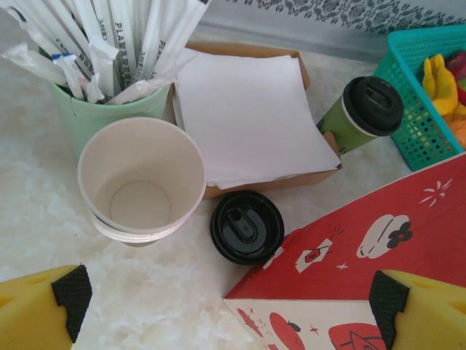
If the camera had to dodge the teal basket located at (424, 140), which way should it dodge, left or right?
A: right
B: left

B

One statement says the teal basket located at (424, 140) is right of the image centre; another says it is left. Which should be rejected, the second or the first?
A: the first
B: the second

B

